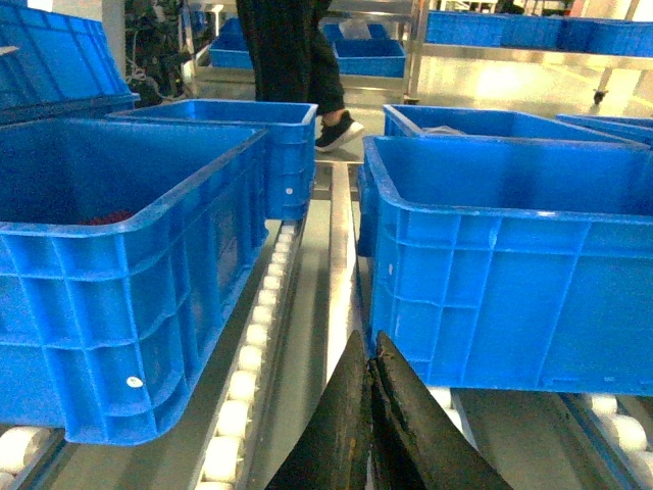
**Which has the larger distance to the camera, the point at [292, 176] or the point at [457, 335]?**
The point at [292, 176]

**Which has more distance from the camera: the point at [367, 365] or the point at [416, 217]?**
The point at [416, 217]

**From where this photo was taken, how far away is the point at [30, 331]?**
~250 mm

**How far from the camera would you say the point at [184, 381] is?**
~312 mm

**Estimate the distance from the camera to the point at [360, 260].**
~612 mm

